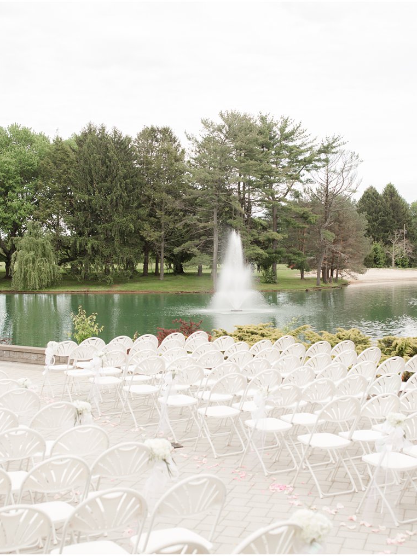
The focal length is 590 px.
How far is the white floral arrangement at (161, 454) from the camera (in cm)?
316.6
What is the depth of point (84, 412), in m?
4.371
